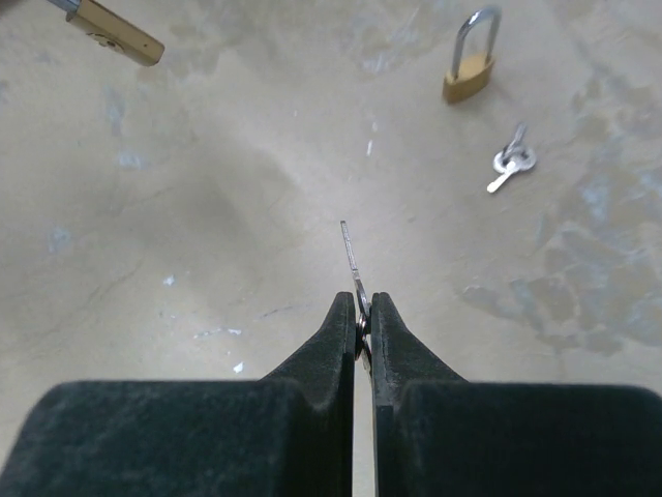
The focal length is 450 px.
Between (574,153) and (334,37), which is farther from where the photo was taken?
(334,37)

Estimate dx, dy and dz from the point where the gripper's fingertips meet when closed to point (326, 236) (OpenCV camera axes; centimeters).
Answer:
(-1.4, -2.5, 13.0)

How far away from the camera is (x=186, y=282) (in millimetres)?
291

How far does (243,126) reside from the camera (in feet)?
0.990

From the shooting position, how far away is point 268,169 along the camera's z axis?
293 millimetres

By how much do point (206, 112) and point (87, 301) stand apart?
0.145m

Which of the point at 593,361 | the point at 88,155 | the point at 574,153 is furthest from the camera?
the point at 88,155

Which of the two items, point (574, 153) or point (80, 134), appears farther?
point (80, 134)

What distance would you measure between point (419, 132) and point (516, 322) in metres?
0.130

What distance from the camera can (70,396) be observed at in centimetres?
3.6

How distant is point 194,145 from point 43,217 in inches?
4.50

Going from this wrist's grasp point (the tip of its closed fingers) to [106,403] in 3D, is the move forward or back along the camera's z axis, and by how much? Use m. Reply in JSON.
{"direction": "back", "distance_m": 0.114}

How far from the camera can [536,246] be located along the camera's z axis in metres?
0.255

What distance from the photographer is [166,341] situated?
28.7 centimetres

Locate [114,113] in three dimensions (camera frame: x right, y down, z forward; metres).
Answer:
(-0.148, -0.092, 0.321)

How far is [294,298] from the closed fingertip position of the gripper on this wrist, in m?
0.133

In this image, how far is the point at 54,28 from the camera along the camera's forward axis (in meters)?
0.341

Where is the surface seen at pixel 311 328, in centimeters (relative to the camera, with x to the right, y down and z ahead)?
(-1.1, 4.8, 27.2)

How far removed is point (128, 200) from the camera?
308 millimetres

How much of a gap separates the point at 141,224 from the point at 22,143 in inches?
4.36

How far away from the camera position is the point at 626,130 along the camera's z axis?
0.256 meters

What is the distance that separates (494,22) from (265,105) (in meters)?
0.152

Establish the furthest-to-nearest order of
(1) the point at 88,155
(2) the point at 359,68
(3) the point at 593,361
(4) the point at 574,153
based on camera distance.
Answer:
(1) the point at 88,155, (2) the point at 359,68, (4) the point at 574,153, (3) the point at 593,361

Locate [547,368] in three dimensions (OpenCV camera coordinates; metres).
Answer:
(0.123, 0.068, 0.243)

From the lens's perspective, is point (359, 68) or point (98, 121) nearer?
point (359, 68)

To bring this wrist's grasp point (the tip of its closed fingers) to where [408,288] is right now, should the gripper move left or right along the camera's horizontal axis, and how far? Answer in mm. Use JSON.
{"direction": "right", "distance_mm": 35}

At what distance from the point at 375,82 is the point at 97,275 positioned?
21.9 cm
